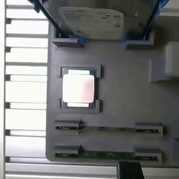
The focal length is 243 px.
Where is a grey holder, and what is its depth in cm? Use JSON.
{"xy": [121, 105], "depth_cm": 33.4}
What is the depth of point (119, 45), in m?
0.330
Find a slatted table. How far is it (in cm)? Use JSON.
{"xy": [23, 111], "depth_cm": 34.9}
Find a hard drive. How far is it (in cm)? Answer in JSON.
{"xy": [97, 16], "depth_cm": 22.9}
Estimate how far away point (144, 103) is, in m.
0.333
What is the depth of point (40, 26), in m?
0.342
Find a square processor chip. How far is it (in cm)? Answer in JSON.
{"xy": [79, 88], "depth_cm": 32.1}
